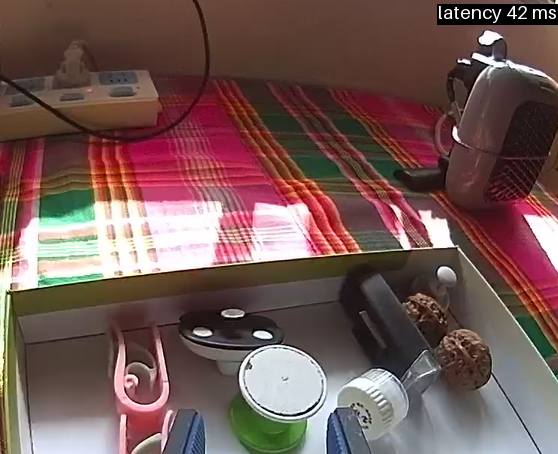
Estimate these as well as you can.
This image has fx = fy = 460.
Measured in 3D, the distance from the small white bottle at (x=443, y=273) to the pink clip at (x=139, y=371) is 7 inches.
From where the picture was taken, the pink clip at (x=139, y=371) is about 7 inches away.
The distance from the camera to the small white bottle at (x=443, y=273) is 9 inches.
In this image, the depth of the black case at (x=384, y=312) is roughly 8 inches.
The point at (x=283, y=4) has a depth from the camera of 18 inches.
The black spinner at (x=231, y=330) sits 8 inches from the camera.
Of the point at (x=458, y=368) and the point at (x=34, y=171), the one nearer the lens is the point at (x=458, y=368).
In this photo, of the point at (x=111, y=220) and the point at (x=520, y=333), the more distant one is the point at (x=111, y=220).
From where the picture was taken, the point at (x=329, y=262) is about 9 inches away.
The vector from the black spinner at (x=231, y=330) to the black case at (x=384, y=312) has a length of 3 inches.
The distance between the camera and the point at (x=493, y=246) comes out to 14 inches.
